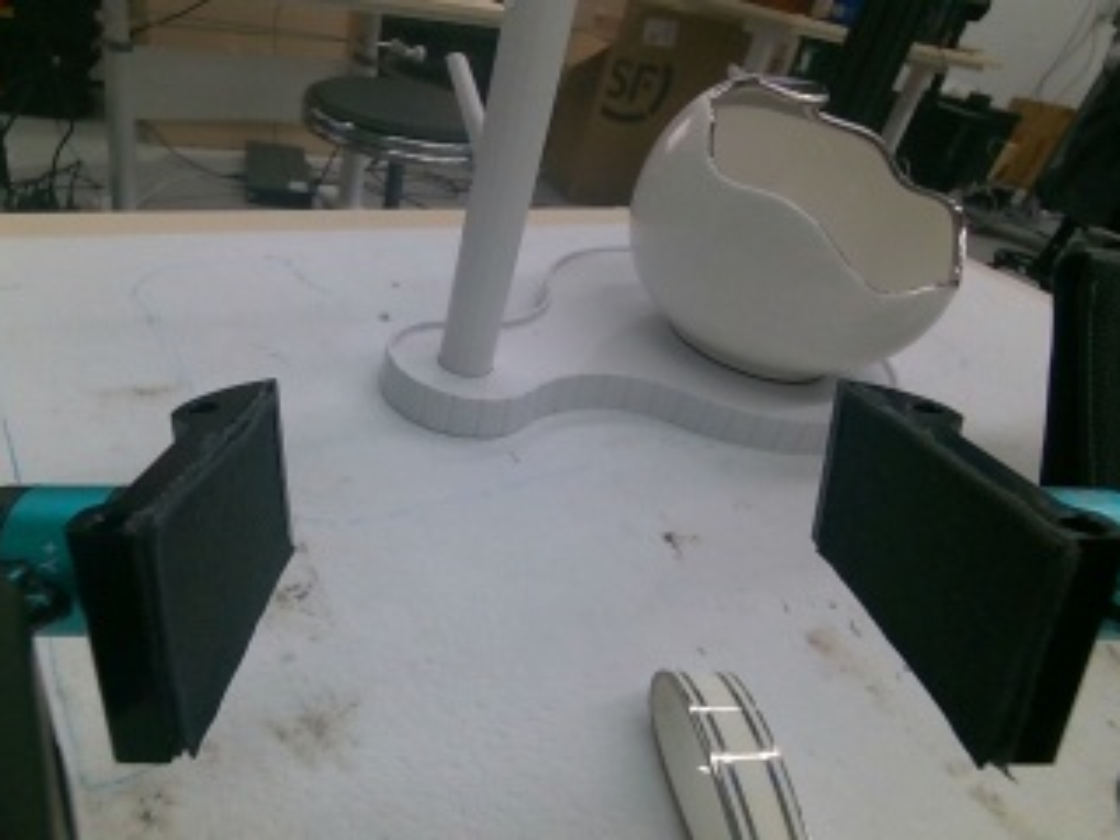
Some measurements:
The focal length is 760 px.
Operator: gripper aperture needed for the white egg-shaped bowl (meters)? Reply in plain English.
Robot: About 0.12 m.
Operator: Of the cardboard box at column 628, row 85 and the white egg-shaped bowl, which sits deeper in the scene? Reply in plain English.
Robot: the cardboard box
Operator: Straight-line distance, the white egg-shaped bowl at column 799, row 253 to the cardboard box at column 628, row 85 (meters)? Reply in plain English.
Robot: 2.44 m or so.
